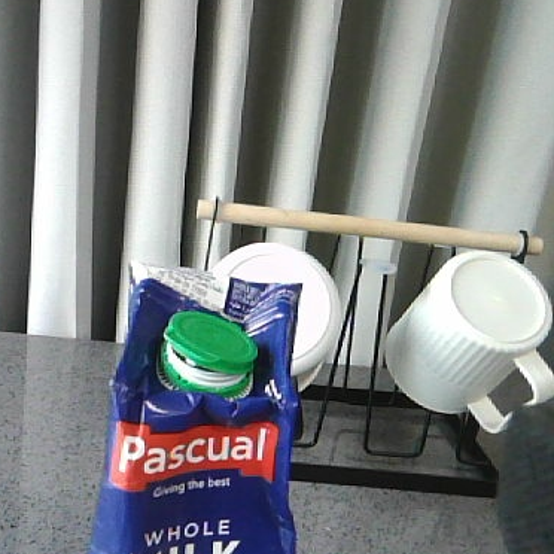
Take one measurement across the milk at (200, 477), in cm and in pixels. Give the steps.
Physical size ≈ 5.7 cm
Opposite edges: (106, 467), (288, 487)
Size in pixels = √((288 − 106)² + (487 − 467)²) = 183 px
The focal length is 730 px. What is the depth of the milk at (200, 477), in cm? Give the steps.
Depth = focal length × physical size / size in pixels = 730 × 5.7 / 183 = 22.7 cm
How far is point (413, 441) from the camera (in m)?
0.566
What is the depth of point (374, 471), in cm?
50.4
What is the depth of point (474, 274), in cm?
46.9
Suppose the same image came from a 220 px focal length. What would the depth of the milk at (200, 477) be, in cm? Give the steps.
Depth = focal length × physical size / size in pixels = 220 × 5.7 / 183 = 6.9 cm
